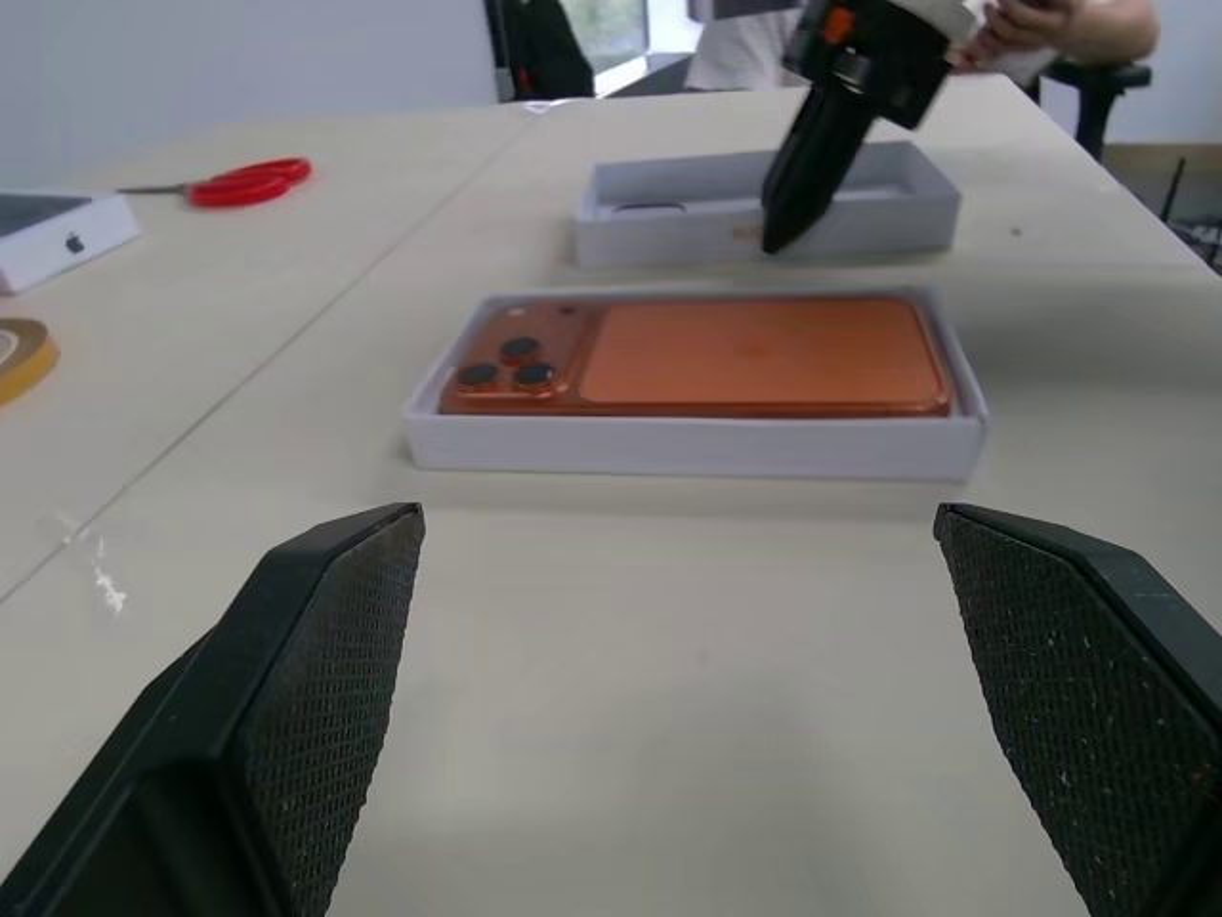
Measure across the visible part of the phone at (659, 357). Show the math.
Actual size ≈ 15.9 cm
Edges: (461, 357), (940, 357)
Apparent size = 940 - 461 = 479 px
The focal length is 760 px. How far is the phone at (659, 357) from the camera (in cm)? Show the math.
Depth = focal length · actual size / apparent size = 760 · 15.9 / 479 = 25.2 cm
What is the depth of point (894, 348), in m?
0.245
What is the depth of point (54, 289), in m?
0.431
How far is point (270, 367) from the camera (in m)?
0.321
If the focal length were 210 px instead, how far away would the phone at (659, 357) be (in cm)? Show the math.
Depth = focal length · actual size / apparent size = 210 · 15.9 / 479 = 7.0 cm
